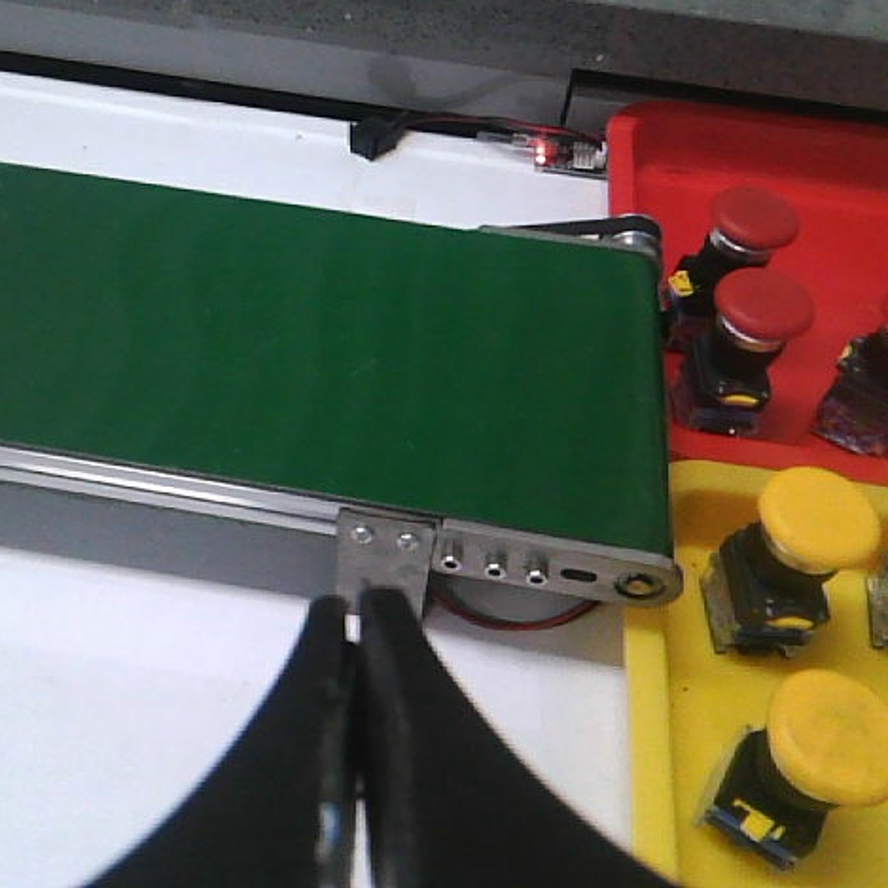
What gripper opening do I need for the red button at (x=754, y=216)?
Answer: 0.035 metres
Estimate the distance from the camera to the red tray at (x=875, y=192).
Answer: 0.530 metres
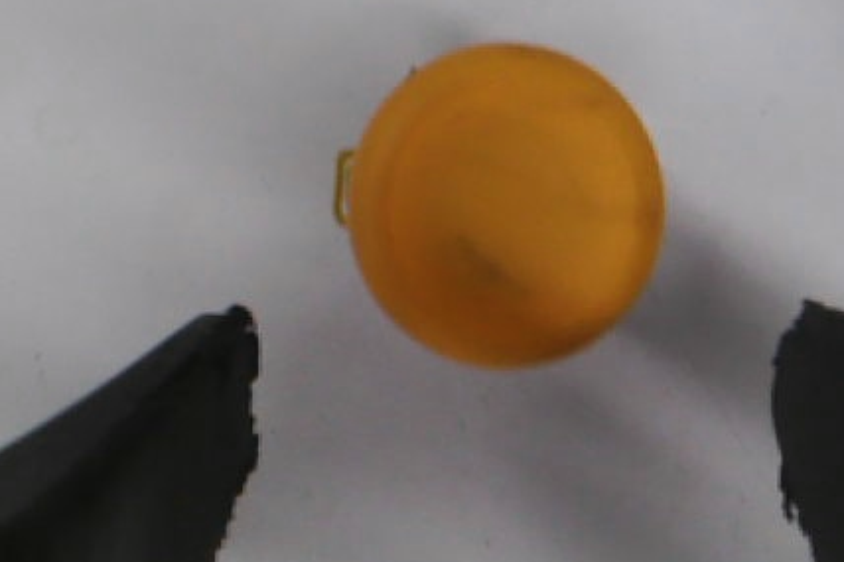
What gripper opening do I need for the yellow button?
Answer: 0.038 metres
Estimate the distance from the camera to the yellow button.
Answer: 0.114 metres
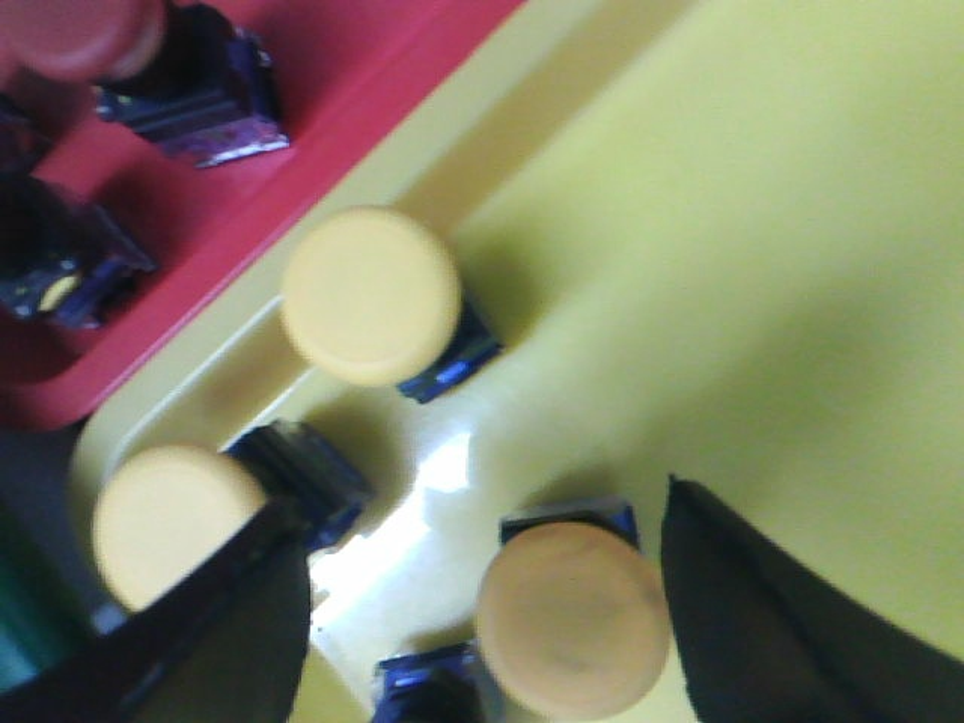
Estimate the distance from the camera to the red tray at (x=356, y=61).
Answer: 0.236 metres
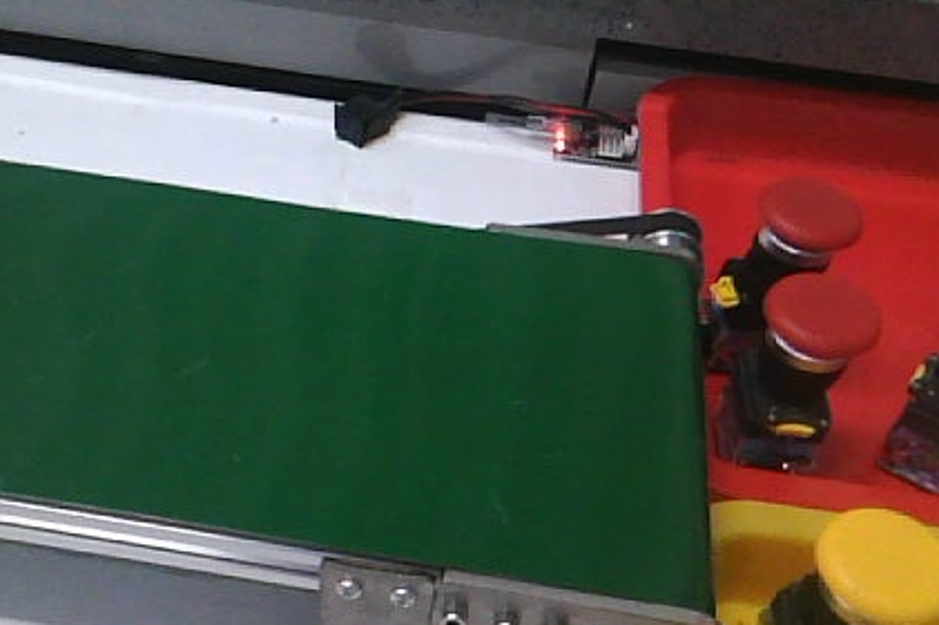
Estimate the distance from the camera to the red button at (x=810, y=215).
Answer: 0.400 metres
